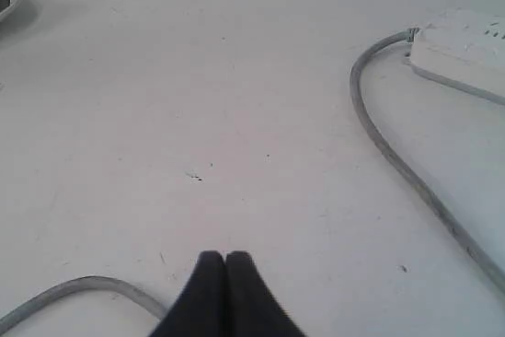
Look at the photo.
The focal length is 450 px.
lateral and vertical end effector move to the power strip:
right 7 inches; up 1 inch
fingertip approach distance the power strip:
10 inches
